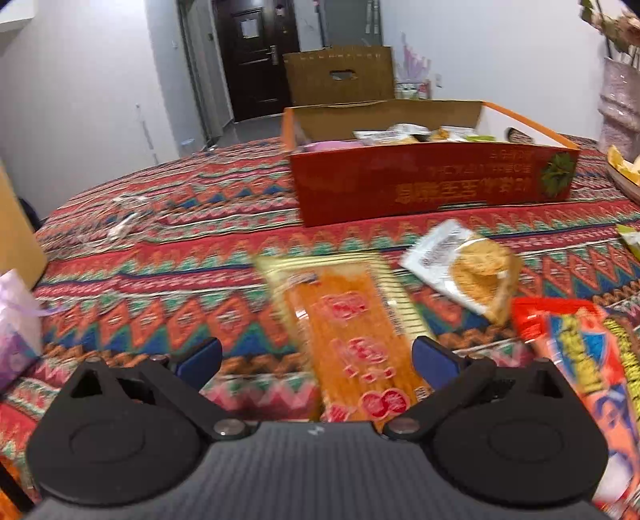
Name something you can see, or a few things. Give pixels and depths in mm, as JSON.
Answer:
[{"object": "round cracker", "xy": [467, 262], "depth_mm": 180}]

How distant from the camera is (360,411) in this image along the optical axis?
12.3 centimetres

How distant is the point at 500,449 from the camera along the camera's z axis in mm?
44

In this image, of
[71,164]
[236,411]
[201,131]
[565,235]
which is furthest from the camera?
[201,131]

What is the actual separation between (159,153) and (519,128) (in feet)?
8.923

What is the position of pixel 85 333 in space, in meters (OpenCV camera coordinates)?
(-0.193, 0.056, 0.189)

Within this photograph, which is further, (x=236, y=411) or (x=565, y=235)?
(x=565, y=235)

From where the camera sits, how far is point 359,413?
121 millimetres

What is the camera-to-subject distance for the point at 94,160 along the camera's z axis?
7.119 ft

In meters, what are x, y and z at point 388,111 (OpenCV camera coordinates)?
(0.104, -0.231, 0.395)

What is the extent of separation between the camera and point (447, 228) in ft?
0.673

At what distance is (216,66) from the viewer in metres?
3.395

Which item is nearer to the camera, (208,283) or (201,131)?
(208,283)

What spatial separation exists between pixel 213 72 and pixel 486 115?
4.197 meters

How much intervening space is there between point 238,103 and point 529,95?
419.0 cm

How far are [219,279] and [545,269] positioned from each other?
0.259m

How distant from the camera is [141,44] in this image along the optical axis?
1.608 metres

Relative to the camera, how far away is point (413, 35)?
153.7cm
